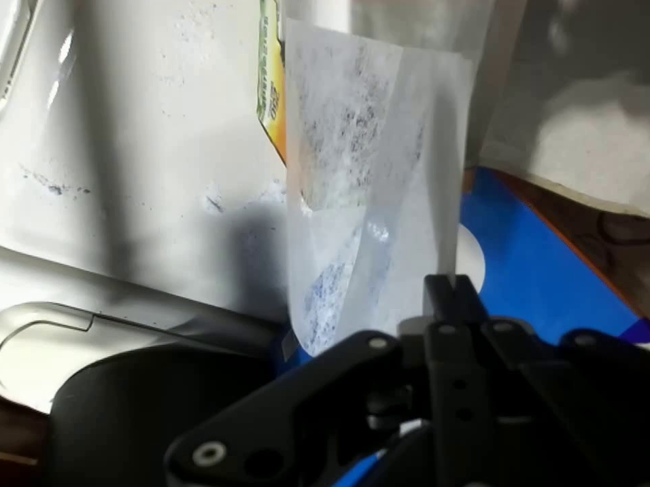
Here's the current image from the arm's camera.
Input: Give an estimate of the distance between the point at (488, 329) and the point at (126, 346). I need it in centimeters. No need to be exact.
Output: 42 cm
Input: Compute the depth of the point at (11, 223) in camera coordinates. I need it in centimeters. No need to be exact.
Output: 39 cm
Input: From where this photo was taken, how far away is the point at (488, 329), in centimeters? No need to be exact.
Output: 13 cm
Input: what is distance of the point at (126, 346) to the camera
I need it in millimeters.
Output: 472 mm
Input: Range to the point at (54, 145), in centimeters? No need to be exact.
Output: 36 cm
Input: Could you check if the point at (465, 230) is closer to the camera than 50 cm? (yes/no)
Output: Yes
